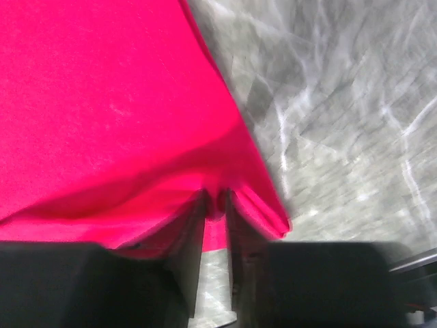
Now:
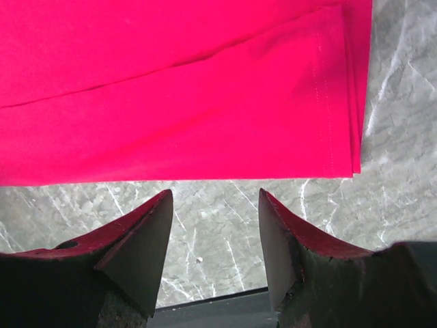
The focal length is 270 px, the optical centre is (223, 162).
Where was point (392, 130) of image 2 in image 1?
[311, 189]
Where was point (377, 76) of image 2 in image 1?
[274, 152]
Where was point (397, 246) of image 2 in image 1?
on the gripper
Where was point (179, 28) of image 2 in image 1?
[57, 158]
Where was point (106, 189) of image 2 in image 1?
hidden
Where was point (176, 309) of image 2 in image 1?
out of view
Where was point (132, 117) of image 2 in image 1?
[60, 231]
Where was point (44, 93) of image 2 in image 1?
out of view
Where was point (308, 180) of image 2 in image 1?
hidden
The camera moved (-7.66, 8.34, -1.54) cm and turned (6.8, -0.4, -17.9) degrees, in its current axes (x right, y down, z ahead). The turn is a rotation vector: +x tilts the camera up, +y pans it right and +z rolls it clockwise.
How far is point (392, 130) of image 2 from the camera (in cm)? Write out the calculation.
Same point in image 1: (311, 189)
Lens distortion: small
Without the rotation = (311, 189) rotated by (-6.8, 0.4, 17.9) degrees = (297, 249)
Shift in y = 249 - 130 = 119 px
Pixels from centre = 249 - 162 = 87 px
Depth = (focal length × move down - pixels from centre × move ahead) / shift = (270 × 8.34 - 87 × (-1.54)) / 119 = (2251.8 - (-133.98)) / 119 = 2385.78 / 119 = 20.0 cm
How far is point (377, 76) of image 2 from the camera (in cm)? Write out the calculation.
Same point in image 1: (274, 152)
Lens distortion: small
Without the rotation = (274, 152) rotated by (-6.8, 0.4, 17.9) degrees = (272, 200)
Shift in y = 200 - 76 = 124 px
Pixels from centre = 200 - 162 = 38 px
Depth = (focal length × move down - pixels from centre × move ahead) / shift = (270 × 8.34 - 38 × (-1.54)) / 124 = (2251.8 - (-58.52)) / 124 = 2310.32 / 124 = 18.6 cm
